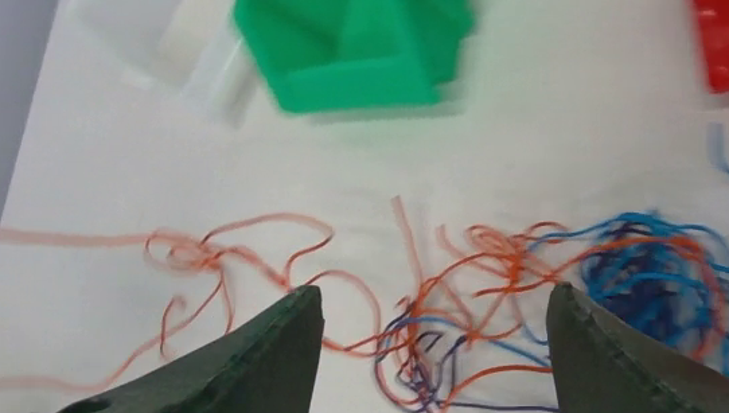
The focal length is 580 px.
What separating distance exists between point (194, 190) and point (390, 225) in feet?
0.67

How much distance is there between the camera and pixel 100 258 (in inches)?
21.62

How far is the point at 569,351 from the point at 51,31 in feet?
2.61

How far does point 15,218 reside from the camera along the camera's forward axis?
69.0 cm

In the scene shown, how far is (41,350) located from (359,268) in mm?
390

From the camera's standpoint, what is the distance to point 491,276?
29.3 cm

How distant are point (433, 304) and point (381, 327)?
0.122 ft

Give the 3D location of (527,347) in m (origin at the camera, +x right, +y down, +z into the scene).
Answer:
(0.079, 0.068, 0.271)

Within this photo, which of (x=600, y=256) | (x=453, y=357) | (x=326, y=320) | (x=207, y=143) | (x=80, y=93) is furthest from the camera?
(x=80, y=93)

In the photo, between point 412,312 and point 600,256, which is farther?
point 412,312

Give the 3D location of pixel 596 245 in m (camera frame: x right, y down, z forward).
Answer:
(0.108, 0.018, 0.257)

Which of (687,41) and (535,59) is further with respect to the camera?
(535,59)

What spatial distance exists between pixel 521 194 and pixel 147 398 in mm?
241

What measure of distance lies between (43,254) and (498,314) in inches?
20.24

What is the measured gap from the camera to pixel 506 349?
27.8cm

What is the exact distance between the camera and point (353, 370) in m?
0.34

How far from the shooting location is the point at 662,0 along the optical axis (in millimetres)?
267

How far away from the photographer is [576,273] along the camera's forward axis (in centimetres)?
26.4

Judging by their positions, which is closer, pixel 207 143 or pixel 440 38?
pixel 440 38

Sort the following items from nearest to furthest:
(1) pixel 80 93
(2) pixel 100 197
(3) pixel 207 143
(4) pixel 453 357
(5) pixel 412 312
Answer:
(4) pixel 453 357 < (5) pixel 412 312 < (3) pixel 207 143 < (2) pixel 100 197 < (1) pixel 80 93

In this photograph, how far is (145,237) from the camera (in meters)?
0.51

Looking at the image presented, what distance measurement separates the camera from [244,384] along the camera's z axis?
0.09m

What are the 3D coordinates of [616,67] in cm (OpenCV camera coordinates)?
(12.4, -6.8, 27.4)
